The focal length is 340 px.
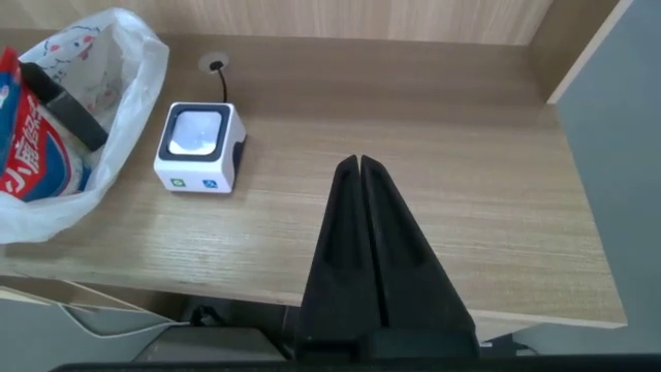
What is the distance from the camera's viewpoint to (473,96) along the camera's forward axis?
22.07 inches

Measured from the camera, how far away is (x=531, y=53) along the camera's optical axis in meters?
0.596

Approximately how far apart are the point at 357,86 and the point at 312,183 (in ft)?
0.679

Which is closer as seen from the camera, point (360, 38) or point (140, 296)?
point (360, 38)

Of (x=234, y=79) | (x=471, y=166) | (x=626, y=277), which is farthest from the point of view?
(x=626, y=277)

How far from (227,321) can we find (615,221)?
138.5cm

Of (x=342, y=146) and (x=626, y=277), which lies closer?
(x=342, y=146)

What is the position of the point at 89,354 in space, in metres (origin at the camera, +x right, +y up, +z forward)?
(-0.739, -0.522, 1.027)

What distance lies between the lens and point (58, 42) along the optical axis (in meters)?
0.470

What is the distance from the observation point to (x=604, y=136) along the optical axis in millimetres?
1401

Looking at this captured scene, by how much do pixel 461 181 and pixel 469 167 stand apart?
0.091ft

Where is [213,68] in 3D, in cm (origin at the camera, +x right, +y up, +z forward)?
(-21.3, 21.3, 61.4)

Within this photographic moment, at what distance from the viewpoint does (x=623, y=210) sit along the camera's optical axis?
1.226 m

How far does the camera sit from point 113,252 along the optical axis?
437 millimetres

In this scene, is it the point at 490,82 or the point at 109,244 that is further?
the point at 490,82

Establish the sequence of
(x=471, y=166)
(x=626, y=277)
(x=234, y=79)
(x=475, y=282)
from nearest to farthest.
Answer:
1. (x=475, y=282)
2. (x=471, y=166)
3. (x=234, y=79)
4. (x=626, y=277)

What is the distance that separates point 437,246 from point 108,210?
449mm

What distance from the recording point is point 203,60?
62.8 centimetres

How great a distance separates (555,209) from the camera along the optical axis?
0.455 m

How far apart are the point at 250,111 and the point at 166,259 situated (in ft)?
0.867

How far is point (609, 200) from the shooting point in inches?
49.11

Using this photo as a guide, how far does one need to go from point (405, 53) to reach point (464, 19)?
111 millimetres

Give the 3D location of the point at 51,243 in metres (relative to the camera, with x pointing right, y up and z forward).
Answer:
(-0.371, -0.077, 0.445)
